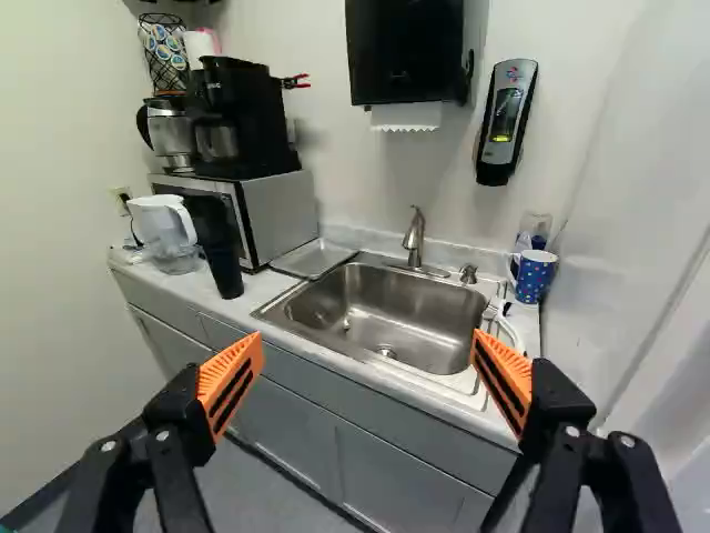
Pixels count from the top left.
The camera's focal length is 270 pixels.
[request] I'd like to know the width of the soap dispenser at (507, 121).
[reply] approximately 4.2 in
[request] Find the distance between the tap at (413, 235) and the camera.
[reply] approximately 34.6 in
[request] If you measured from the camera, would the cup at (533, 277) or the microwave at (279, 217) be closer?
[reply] the cup
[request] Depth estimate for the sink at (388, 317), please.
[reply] approximately 39.2 in
